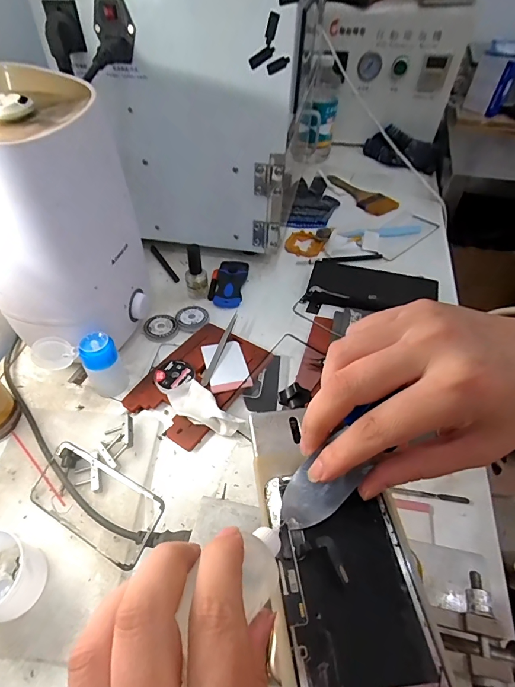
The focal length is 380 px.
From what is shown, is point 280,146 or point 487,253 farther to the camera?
point 487,253

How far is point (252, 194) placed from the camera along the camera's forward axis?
1.842 feet

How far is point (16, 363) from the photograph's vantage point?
47.8 centimetres

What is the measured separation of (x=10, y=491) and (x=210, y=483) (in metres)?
0.206

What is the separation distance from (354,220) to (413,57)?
0.336 meters

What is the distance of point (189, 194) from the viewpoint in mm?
584

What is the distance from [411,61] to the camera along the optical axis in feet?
2.769

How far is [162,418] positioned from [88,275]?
175 millimetres

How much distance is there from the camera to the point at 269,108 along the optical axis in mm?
489

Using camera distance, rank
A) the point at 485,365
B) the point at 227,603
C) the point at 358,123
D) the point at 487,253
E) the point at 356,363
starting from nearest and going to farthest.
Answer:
1. the point at 227,603
2. the point at 485,365
3. the point at 356,363
4. the point at 487,253
5. the point at 358,123

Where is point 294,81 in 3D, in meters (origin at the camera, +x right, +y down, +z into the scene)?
(0.039, -0.292, 0.483)

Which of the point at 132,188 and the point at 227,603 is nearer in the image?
the point at 227,603

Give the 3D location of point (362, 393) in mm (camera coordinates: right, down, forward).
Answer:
(52, 26, 191)

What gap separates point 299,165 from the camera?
906mm

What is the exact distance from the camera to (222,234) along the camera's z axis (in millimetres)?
616

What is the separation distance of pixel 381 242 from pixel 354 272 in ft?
0.376

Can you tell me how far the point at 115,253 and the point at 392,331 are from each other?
33.6cm

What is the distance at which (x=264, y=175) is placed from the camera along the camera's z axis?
1.770 feet

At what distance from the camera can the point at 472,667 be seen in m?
0.183

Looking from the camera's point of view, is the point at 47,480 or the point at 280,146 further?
the point at 280,146

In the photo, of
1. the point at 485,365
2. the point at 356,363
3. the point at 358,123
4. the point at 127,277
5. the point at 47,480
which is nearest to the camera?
the point at 485,365

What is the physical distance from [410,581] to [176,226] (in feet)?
1.878

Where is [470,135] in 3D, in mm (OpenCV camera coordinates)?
(455, -437, 929)
